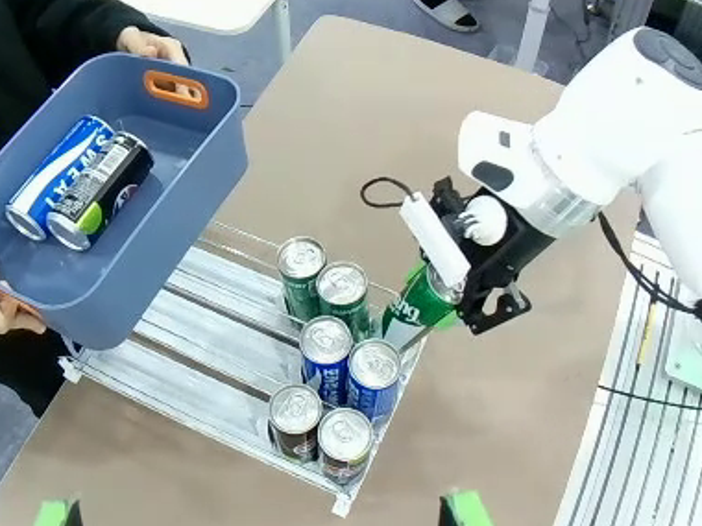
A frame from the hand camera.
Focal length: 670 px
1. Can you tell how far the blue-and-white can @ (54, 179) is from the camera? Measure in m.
0.57 m
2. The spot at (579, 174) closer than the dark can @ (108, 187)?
Yep
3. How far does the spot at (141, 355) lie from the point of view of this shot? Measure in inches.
30 in
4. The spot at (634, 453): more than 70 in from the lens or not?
Nope
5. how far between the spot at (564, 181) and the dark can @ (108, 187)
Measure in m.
0.39 m
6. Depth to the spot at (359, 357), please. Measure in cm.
63 cm
